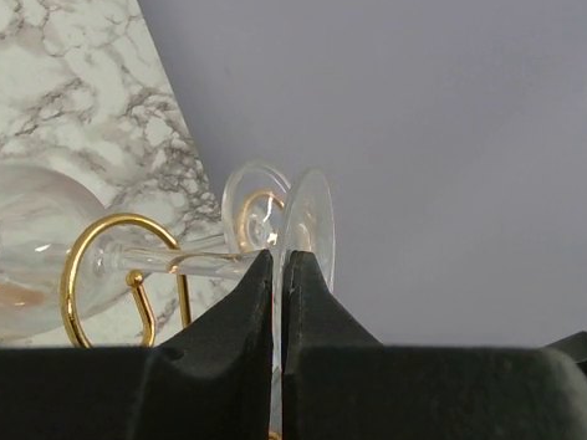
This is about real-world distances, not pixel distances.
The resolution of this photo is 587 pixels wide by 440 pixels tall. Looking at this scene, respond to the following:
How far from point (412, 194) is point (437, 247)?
0.294ft

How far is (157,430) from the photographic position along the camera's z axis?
0.118ft

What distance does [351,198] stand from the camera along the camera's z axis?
29.65 inches

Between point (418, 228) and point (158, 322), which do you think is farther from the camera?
point (418, 228)

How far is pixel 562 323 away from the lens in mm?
686

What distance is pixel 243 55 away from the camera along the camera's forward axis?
2.437 feet

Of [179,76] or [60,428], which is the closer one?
[60,428]

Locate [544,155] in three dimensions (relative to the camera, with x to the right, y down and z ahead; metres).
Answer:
(0.325, -0.083, 0.617)

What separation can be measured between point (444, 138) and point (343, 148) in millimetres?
149

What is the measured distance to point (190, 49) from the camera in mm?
775

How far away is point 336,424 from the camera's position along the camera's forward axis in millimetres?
31

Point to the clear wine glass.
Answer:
[310,221]

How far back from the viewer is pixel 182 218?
711 millimetres

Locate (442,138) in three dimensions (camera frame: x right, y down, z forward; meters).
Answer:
(0.205, -0.113, 0.664)

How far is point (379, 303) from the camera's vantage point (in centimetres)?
79.8

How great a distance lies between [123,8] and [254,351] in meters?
0.740

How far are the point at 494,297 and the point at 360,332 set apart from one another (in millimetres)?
697

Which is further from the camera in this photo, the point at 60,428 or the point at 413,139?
the point at 413,139
